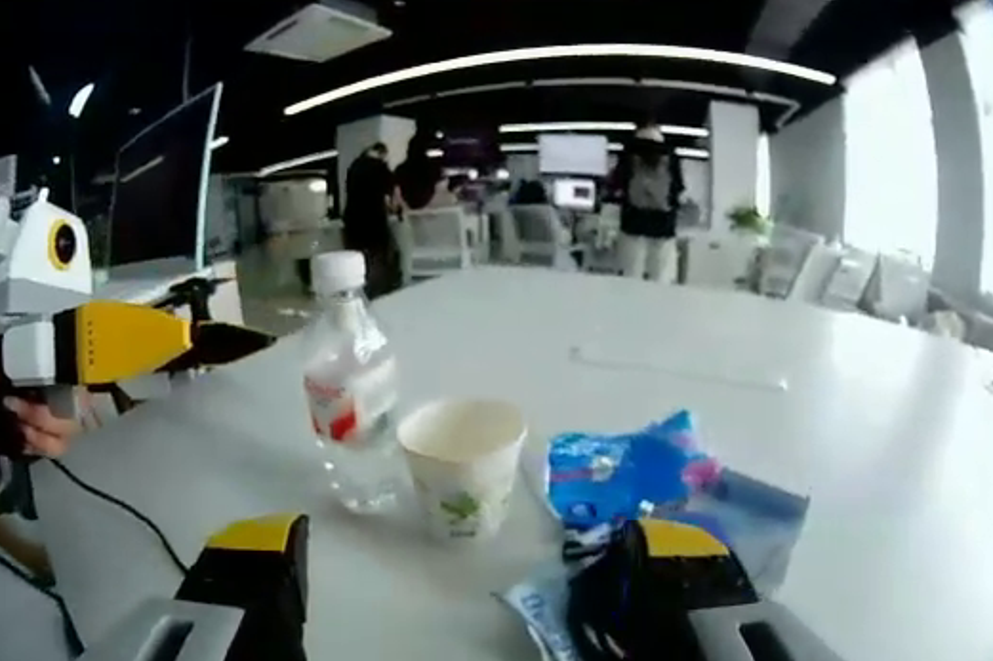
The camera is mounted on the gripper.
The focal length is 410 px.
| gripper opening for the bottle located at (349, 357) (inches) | 2 |
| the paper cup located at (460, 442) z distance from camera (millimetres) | 259 |
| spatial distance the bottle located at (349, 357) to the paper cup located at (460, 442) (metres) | 0.09 |
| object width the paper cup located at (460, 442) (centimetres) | 6 |
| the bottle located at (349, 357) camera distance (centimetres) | 23 |
